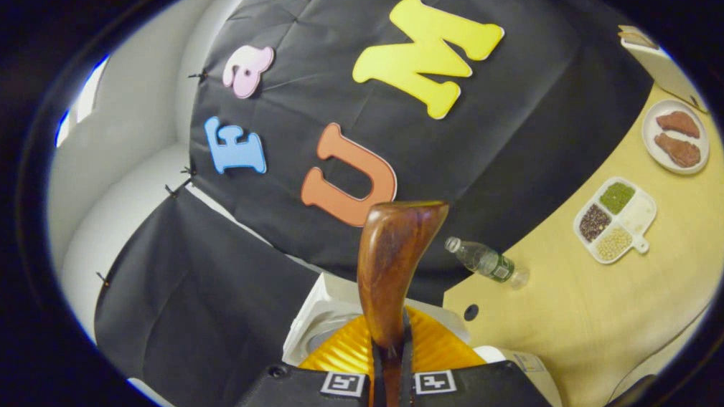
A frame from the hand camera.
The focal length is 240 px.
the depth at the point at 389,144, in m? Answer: In camera coordinates, the point at 389,144 has a depth of 0.578m.
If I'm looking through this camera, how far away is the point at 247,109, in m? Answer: The point at 247,109 lies at roughly 0.670m from the camera.
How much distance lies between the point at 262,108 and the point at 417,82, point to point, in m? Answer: Going straight from the point at 262,108 to the point at 417,82 covers 0.500m.
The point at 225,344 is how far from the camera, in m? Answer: The distance from the camera to the point at 225,344 is 0.550m.
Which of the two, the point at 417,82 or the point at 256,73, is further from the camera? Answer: Between the point at 256,73 and the point at 417,82, the one that lies farther from the camera is the point at 256,73.
